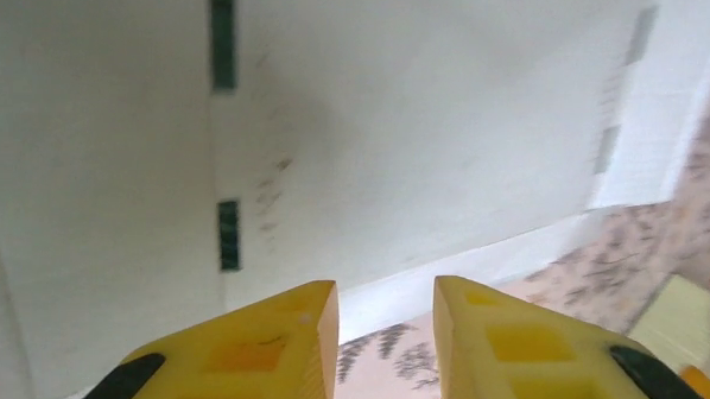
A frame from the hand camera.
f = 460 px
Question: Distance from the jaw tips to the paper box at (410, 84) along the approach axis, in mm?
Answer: Around 66 millimetres to go.

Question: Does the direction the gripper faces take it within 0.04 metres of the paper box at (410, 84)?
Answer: Yes.

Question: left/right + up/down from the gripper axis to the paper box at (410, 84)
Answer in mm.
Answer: Shift 8 millimetres right and 22 millimetres up.

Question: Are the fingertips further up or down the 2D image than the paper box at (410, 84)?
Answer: In the 2D image, the fingertips appear further down.

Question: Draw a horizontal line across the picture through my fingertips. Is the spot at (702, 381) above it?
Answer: No.

